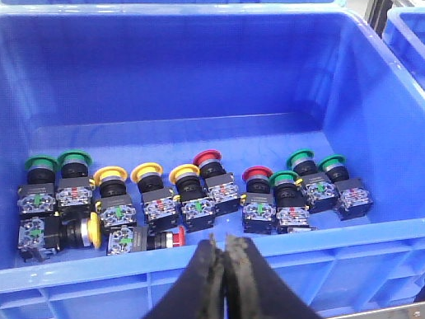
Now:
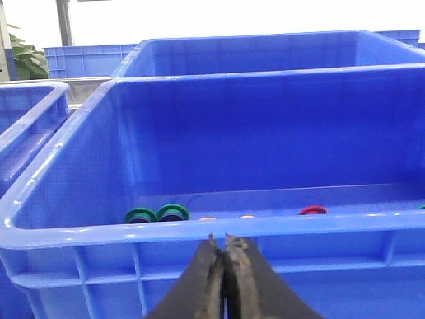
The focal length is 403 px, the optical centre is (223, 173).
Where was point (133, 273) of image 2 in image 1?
[41, 296]
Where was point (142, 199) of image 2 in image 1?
[40, 130]
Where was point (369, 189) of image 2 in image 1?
[261, 119]
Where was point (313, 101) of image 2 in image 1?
[213, 42]
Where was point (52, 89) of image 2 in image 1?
out of view
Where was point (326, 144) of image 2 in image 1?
[225, 81]
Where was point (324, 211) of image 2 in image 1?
[220, 155]
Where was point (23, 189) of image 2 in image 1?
out of view
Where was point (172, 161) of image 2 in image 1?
[69, 94]
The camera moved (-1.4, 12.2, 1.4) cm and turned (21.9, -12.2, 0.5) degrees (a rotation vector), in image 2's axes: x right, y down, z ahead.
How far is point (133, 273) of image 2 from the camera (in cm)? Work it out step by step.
Same point in image 1: (41, 296)
Lens distortion: small
With the camera's turn undone = (41, 296) rotated by (-21.9, 12.2, -0.5) degrees = (112, 480)
Shift in y = 480 - 273 = 207 px
Pixels from centre = 480 - 173 = 307 px
Depth = (focal length · move down - pixels from centre · move ahead) / shift = (403 · 12.2 - 307 · 1.4) / 207 = (4916.6 - 429.8) / 207 = 4486.8 / 207 = 21.7 cm
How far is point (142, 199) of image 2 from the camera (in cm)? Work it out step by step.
Same point in image 1: (40, 130)
Lens distortion: small
With the camera's turn undone = (40, 130) rotated by (-21.9, 12.2, -0.5) degrees = (133, 286)
Shift in y = 286 - 199 = 87 px
Pixels from centre = 286 - 173 = 113 px
Depth = (focal length · move down - pixels from centre · move ahead) / shift = (403 · 12.2 - 113 · 1.4) / 87 = (4916.6 - 158.2) / 87 = 4758.4 / 87 = 54.7 cm
